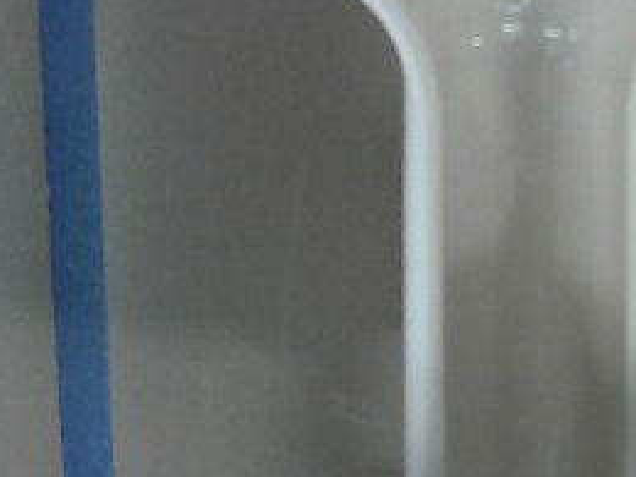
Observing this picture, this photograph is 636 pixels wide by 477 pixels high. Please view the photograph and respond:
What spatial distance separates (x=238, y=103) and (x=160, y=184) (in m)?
0.02

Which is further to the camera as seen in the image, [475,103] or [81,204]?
[81,204]

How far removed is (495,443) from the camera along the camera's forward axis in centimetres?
15.0

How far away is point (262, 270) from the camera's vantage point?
0.21 metres

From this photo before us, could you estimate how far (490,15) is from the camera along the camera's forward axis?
15.0cm

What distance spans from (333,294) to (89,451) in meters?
0.06

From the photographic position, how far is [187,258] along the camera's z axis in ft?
0.71

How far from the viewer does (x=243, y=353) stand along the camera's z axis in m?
0.22

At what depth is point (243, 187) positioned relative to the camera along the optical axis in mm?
212

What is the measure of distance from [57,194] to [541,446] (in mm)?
107

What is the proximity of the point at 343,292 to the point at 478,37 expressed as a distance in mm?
76

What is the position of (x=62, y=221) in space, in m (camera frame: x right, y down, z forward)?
(-0.047, -0.003, 0.217)

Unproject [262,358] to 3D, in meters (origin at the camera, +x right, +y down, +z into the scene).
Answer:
(-0.010, 0.023, 0.218)

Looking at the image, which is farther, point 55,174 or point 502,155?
point 55,174

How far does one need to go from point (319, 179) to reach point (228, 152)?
1.7 cm

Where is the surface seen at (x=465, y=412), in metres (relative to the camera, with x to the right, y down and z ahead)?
(0.019, 0.023, 0.149)

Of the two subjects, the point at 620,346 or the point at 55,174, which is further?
the point at 55,174

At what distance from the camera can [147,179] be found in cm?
21.3

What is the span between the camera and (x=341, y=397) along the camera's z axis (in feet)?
0.72

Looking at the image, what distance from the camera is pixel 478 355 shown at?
15.0cm

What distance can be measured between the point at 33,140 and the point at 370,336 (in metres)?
0.07
